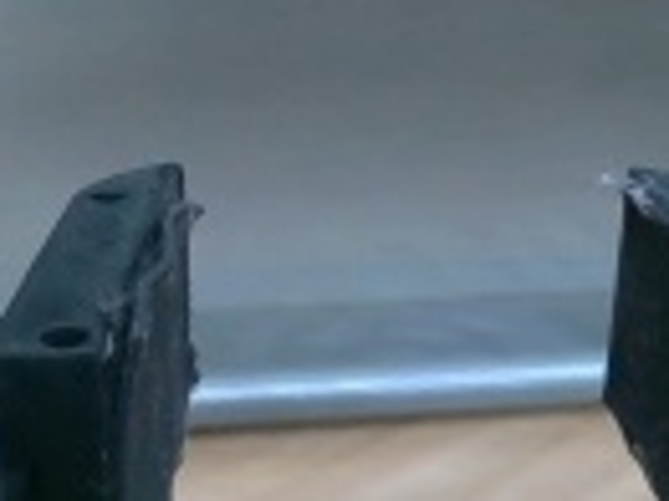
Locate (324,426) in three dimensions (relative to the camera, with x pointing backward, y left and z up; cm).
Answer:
(-21.7, 0.2, -3.4)

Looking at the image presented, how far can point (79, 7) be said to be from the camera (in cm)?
31.6

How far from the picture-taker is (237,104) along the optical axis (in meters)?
0.29

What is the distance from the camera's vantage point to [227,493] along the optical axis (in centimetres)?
20.5

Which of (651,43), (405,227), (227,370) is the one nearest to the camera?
(227,370)

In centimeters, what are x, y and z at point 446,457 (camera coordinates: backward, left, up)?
(-21.4, -2.1, -3.9)

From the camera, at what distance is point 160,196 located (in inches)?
3.87

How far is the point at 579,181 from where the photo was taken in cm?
27.2

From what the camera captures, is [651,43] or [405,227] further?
[651,43]

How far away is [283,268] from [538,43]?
11.6 centimetres

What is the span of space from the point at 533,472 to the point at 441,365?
2.9cm

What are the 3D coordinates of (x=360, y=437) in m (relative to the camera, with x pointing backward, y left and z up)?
(-0.216, -0.005, -0.036)

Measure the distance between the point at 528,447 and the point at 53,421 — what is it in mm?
155

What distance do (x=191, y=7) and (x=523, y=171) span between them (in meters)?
0.11

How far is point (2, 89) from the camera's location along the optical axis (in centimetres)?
28.7

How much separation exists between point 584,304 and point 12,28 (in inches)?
6.89

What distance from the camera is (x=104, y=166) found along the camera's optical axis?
0.877ft

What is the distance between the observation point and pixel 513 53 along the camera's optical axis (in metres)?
0.31

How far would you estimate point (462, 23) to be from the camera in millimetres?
320

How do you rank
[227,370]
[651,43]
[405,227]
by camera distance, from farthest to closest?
[651,43], [405,227], [227,370]

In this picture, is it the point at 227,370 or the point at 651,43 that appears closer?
the point at 227,370

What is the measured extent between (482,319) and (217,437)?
63 mm
